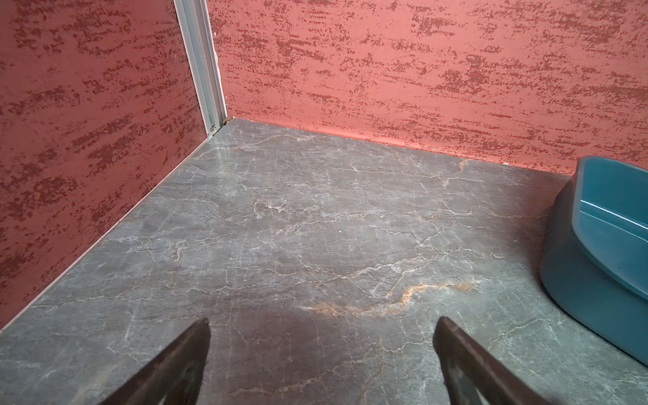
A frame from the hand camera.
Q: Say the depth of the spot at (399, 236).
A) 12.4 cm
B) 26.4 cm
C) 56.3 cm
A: B
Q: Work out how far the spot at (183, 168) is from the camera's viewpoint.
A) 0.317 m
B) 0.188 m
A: A
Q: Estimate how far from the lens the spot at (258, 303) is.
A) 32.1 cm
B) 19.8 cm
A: B
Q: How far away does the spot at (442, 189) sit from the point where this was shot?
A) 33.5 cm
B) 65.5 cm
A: A
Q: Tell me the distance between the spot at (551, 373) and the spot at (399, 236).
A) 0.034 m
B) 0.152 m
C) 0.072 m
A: B
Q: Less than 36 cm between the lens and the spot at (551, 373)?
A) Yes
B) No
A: A
